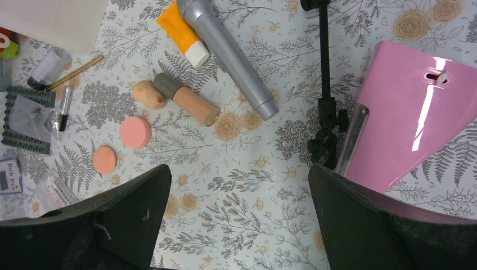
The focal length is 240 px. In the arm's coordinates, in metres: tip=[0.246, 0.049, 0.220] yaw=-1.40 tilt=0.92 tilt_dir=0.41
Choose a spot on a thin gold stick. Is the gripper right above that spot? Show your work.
Thin gold stick: at (100, 57)
Where the gripper would land: (285, 151)
Gap right in the image ≈ -0.340 m
Gap up in the image ≈ 0.175 m
Image right, in the arm's axes = (cos(yaw), sin(yaw)) = (cos(-1.40), sin(-1.40)) = (0.170, -0.985)
Image up, in the arm's axes = (-sin(yaw), cos(yaw)) = (0.985, 0.170)
Move = gap right · image right + gap up · image up = -0.340 · (0.170, -0.985) + 0.175 · (0.985, 0.170) = (0.115, 0.365) m
New position = tip + move = (0.246, 0.049) + (0.115, 0.365) = (0.361, 0.414) m
Distance to move = √(0.115² + 0.365²) = 0.383 m
Lined up (within 0.02 m)? 0.383 ≥ 0.02, so no
